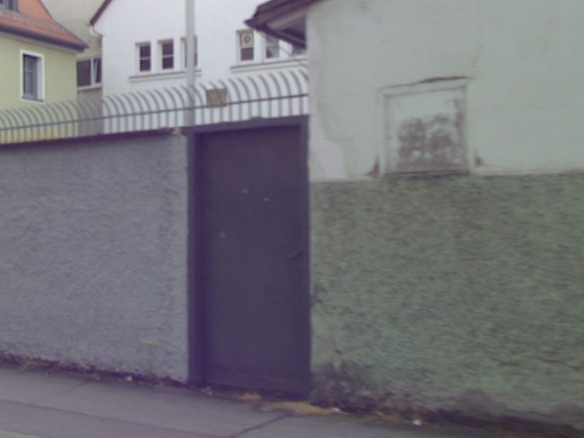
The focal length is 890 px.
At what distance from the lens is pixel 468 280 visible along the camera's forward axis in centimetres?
617

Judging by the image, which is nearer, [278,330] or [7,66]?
[278,330]

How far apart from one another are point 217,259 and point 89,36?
24898mm

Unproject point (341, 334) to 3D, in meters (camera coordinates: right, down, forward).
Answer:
(0.33, 0.80, 6.55)

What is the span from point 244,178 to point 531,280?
230 centimetres

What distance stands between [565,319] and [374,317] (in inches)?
48.7

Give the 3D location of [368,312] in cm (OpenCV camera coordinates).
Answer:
(52, 64, 649)

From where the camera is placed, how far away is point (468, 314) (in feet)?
20.2

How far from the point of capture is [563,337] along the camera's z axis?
232 inches

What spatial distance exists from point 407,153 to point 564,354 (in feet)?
5.27

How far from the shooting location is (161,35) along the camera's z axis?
28.6 metres

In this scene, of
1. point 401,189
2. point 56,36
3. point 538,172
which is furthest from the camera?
point 56,36

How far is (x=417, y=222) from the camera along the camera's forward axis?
6.35 meters

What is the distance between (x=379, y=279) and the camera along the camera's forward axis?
6.47m

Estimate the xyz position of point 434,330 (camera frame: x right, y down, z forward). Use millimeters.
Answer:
(932, 724, 6277)

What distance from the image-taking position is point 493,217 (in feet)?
20.0

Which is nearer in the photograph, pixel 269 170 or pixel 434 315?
pixel 434 315

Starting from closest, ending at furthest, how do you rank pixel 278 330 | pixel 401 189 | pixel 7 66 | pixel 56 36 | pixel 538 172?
1. pixel 538 172
2. pixel 401 189
3. pixel 278 330
4. pixel 7 66
5. pixel 56 36

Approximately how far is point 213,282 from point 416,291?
5.86 feet

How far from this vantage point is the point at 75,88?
26704 millimetres

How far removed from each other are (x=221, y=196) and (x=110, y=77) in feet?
75.8

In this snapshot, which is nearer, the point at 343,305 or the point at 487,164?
the point at 487,164

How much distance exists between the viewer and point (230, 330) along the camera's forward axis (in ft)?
23.6
